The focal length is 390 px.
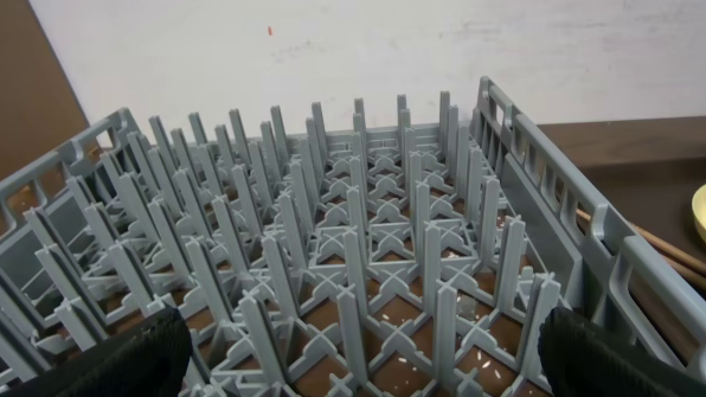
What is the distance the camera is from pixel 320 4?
20.88 inches

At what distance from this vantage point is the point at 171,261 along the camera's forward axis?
1.162 ft

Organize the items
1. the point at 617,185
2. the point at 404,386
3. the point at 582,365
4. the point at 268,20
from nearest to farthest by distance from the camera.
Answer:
1. the point at 582,365
2. the point at 404,386
3. the point at 617,185
4. the point at 268,20

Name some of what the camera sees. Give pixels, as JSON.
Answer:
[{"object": "grey dish rack", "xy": [368, 217]}]

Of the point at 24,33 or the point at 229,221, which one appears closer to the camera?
the point at 229,221

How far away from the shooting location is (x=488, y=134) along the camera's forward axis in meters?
0.45

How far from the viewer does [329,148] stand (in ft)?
1.81

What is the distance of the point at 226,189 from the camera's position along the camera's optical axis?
487 mm

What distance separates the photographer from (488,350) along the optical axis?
0.26 m

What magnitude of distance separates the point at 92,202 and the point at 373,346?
350mm

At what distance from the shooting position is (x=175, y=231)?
1.126 feet

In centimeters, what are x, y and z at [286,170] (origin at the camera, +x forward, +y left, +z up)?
(51.5, 8.9, 3.8)

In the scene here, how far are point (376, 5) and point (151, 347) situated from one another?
538mm

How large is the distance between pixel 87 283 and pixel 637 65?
28.50 inches

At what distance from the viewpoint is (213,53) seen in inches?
22.86

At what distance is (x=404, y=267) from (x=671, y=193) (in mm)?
305

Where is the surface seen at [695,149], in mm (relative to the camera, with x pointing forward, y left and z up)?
(470, -430, 61)

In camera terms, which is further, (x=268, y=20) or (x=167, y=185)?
(x=268, y=20)
